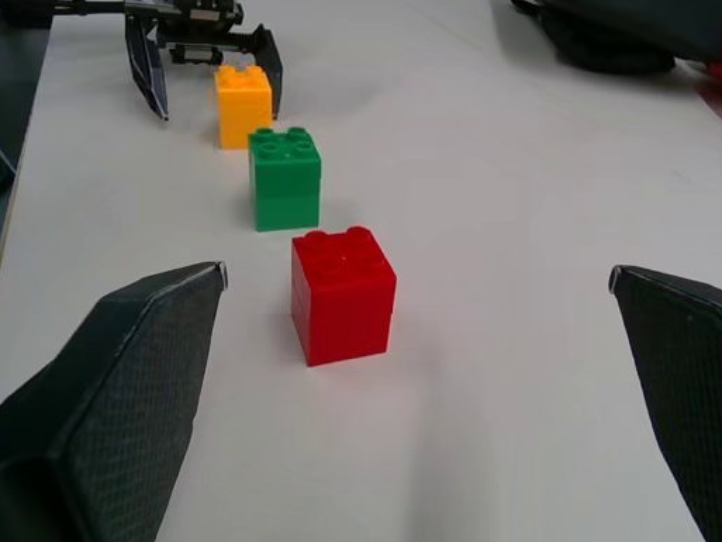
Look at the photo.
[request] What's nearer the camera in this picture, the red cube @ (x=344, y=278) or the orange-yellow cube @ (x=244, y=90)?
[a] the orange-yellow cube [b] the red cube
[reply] [b]
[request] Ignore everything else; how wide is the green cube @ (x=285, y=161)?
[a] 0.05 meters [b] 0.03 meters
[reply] [b]
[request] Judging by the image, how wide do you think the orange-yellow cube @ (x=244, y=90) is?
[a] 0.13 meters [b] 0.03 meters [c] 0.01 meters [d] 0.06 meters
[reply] [b]
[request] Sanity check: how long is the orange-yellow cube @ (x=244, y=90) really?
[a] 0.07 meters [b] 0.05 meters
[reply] [b]
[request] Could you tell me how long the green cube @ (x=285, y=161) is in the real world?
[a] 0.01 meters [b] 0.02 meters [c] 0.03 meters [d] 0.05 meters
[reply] [d]
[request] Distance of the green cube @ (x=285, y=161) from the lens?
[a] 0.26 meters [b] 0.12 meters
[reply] [a]
